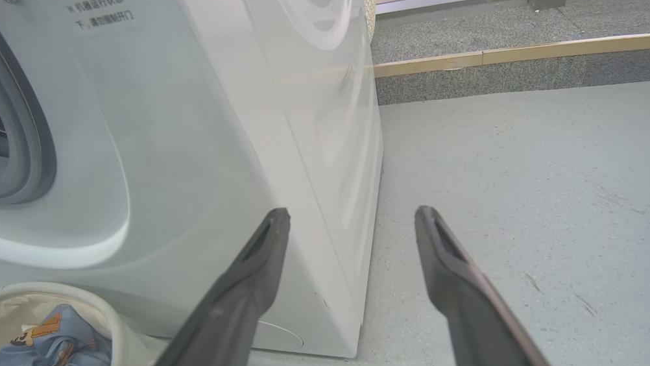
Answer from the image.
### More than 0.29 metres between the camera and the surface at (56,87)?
no

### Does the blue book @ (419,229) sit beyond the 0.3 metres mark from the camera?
I can't see the blue book here.

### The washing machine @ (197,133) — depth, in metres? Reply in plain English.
Its depth is about 0.159 metres.

